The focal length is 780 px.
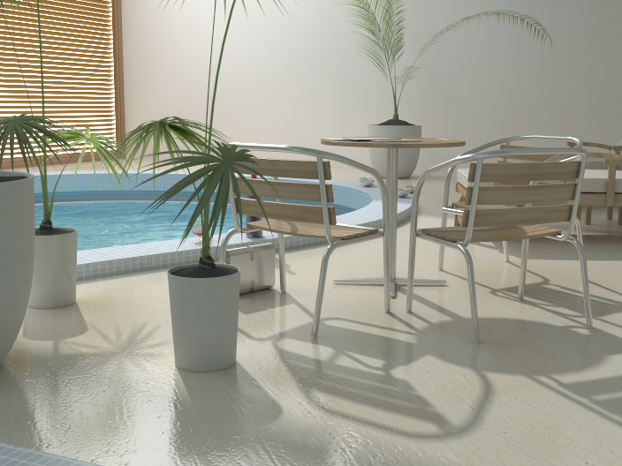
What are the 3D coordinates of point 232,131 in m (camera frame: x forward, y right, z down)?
(11.61, -1.16, -1.50)

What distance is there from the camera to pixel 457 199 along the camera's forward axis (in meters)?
7.41

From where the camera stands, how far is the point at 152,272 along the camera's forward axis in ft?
13.7

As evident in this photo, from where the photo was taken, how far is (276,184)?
3.16 metres

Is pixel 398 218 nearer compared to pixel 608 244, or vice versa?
pixel 608 244

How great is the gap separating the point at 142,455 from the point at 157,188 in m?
7.38

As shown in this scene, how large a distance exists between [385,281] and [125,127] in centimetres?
984

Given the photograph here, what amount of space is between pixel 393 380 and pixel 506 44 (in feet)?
26.3

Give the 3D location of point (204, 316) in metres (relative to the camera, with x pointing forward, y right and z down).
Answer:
(2.59, -0.35, 0.27)

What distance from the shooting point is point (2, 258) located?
96.3 inches

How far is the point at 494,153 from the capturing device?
288cm

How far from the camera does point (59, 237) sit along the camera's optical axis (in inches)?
134

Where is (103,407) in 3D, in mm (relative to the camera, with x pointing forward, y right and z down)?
(2334, -610, 514)

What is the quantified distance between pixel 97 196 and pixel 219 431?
7508 millimetres

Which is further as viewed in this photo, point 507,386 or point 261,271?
point 261,271

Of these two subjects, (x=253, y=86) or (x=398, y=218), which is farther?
(x=253, y=86)

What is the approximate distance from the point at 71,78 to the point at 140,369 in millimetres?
9848

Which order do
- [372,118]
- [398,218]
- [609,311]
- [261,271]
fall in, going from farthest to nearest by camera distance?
[372,118] > [398,218] > [261,271] > [609,311]

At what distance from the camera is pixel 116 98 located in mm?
12291

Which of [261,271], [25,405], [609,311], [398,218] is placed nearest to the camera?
[25,405]

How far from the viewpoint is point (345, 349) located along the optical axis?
287 cm

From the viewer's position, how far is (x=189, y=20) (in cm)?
1166

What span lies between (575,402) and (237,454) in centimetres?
105
